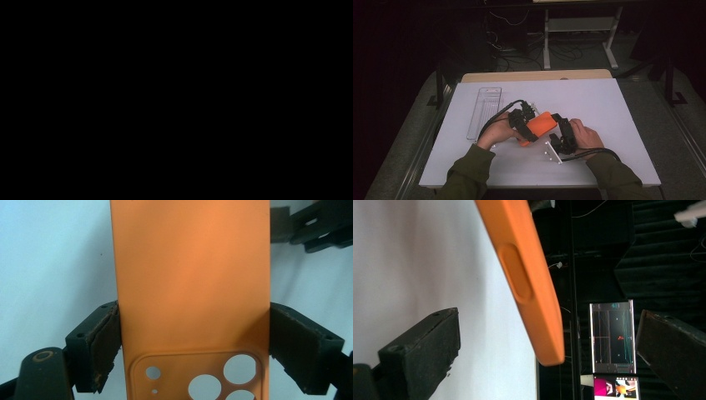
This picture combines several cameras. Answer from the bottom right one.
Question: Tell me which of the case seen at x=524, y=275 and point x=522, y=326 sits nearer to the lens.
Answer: the case seen at x=524, y=275

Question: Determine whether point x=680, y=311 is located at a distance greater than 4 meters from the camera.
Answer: no

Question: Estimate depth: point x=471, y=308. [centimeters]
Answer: 18.4 centimeters

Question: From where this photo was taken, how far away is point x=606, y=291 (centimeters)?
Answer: 173.9 centimeters

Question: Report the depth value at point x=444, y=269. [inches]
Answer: 5.9 inches

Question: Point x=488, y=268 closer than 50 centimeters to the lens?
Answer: yes

